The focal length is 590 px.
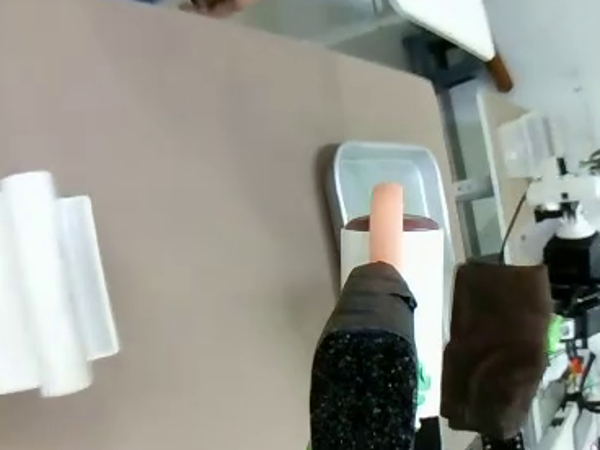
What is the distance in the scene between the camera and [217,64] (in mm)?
421

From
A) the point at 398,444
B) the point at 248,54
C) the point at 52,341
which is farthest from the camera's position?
the point at 248,54

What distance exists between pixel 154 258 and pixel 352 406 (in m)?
0.283

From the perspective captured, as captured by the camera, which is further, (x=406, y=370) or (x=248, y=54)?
(x=248, y=54)

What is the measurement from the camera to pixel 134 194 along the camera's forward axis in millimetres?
351

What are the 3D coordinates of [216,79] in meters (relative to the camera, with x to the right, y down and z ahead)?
(-0.061, -0.107, 0.420)

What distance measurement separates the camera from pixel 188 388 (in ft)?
1.224

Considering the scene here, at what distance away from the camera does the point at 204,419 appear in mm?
382

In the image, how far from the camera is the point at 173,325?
36.9 cm

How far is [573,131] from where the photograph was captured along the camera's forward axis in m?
2.203

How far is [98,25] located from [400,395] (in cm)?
31.6

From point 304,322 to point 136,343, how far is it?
0.560ft

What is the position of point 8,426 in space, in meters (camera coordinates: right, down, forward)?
(-0.152, 0.101, 0.269)

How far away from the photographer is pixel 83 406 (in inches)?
12.16

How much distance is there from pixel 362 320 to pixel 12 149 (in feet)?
0.812

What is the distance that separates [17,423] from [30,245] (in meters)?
0.121

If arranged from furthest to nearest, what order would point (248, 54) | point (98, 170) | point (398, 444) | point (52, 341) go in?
point (248, 54) > point (98, 170) > point (52, 341) > point (398, 444)

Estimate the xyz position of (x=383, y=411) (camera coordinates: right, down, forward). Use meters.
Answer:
(0.014, 0.031, 0.095)

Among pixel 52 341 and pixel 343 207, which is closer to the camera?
pixel 52 341

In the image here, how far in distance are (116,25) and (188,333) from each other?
204 mm

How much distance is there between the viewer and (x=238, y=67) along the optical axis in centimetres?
44.1

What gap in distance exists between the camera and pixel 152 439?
34.4 cm
